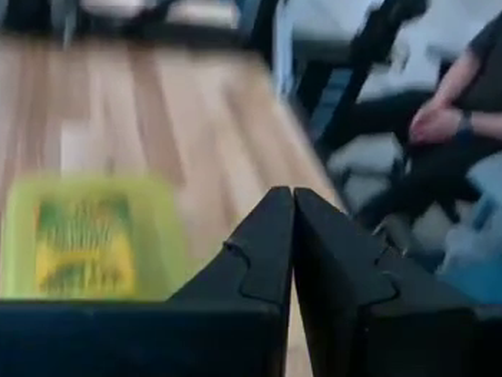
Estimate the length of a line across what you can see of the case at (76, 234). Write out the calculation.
Actual size ≈ 16.3 cm
Endpoints: (1, 234), (187, 236)
Size in the image = √((187 − 1)² + (236 − 234)²) = 186 px
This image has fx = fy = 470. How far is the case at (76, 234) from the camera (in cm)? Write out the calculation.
Depth = focal length × actual size / size in the image = 470 × 16.3 / 186 = 41.2 cm
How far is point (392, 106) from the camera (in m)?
1.37
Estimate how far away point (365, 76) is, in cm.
88.8
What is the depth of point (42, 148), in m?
0.49
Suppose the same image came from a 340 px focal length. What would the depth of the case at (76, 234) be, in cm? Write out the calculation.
Depth = focal length × actual size / size in the image = 340 × 16.3 / 186 = 29.8 cm
